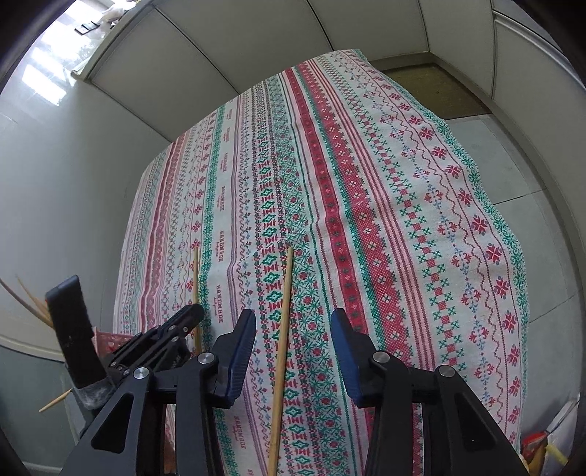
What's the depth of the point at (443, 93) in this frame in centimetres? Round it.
51 cm
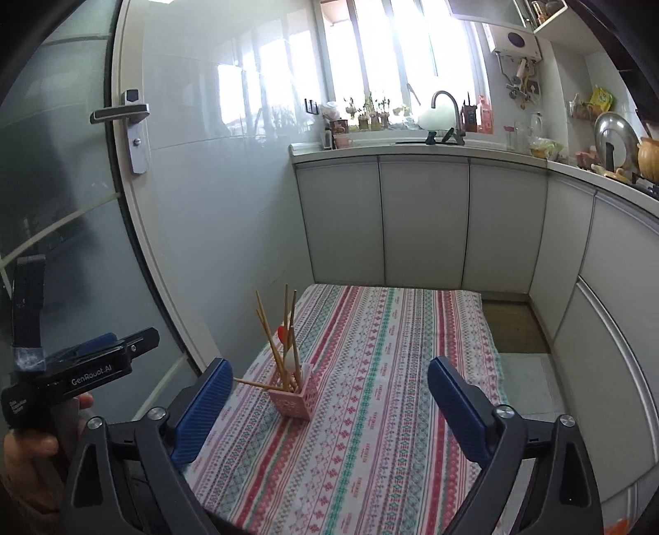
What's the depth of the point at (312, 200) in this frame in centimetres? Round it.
121 cm
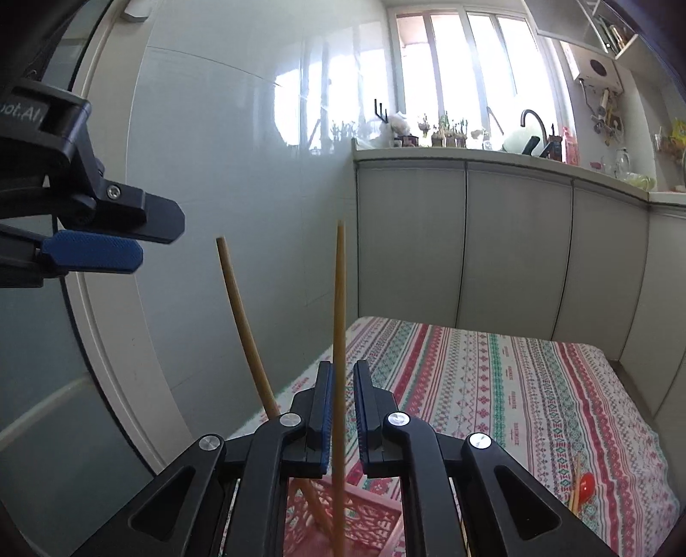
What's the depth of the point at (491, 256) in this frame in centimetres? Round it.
80 cm
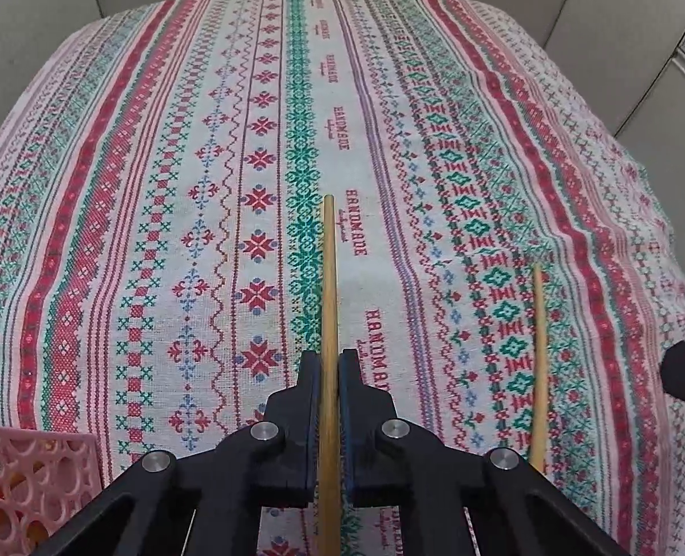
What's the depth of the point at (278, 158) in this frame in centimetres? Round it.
19 cm
